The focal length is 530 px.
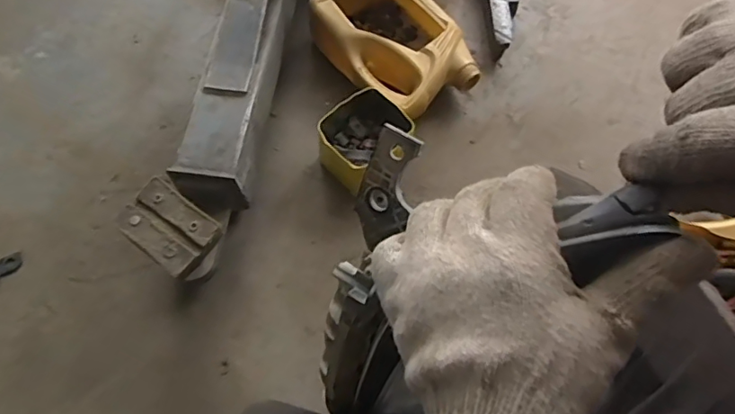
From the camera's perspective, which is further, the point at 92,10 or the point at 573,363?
the point at 92,10

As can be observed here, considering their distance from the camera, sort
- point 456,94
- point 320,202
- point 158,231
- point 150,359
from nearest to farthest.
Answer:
point 158,231
point 150,359
point 320,202
point 456,94

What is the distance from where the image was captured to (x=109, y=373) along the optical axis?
739 mm

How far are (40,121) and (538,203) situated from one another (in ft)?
3.124

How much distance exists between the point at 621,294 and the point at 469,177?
2.209 feet

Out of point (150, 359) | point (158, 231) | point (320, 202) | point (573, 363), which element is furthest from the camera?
point (320, 202)

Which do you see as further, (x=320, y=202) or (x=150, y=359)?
(x=320, y=202)

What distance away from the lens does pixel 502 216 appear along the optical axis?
0.782ft

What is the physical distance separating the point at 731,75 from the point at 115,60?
102.1 centimetres

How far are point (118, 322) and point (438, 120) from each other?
2.021 ft

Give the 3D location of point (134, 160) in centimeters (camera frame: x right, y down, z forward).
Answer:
(-40.2, -8.0, 87.4)

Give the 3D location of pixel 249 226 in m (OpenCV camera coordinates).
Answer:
(-0.191, 0.031, 0.834)

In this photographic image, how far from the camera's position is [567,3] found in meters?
1.075

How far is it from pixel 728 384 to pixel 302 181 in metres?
0.615

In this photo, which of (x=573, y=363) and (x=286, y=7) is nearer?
(x=573, y=363)

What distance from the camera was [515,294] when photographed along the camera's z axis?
0.719 ft

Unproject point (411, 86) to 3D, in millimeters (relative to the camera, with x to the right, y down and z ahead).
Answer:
(75, -212, 924)

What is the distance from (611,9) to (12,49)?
120.6cm

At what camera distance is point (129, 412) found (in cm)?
71.8

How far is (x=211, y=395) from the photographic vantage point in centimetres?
72.3

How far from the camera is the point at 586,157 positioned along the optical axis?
92.7 cm

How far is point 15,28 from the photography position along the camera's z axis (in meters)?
1.025

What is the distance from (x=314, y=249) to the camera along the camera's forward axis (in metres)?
0.818
